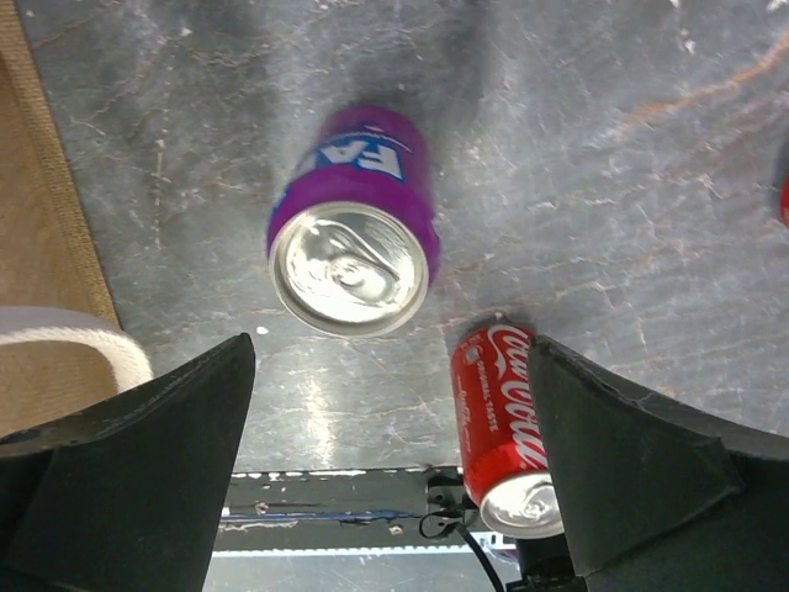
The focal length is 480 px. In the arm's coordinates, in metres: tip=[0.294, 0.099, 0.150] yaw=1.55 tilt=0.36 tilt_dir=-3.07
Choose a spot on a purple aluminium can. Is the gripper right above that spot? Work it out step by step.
Purple aluminium can: at (354, 249)
Going straight down, the gripper lands at: (391, 307)
Offset right in the picture ≈ -0.012 m
Offset up in the picture ≈ 0.024 m
Picture right, in the arm's axes = (cos(yaw), sin(yaw)) = (cos(1.55), sin(1.55)) = (0.021, 1.000)
Picture up, in the arm's axes = (-sin(yaw), cos(yaw)) = (-1.000, 0.021)
Move = offset right × picture right + offset up × picture up = -0.012 × (0.021, 1.000) + 0.024 × (-1.000, 0.021) = (-0.024, -0.011) m
New position = tip + move = (0.294, 0.099) + (-0.024, -0.011) = (0.270, 0.088) m
Length of the move = √((-0.024)² + (-0.011)²) = 0.026 m
Lined up (within 0.02 m)? 0.026 ≥ 0.02, so no
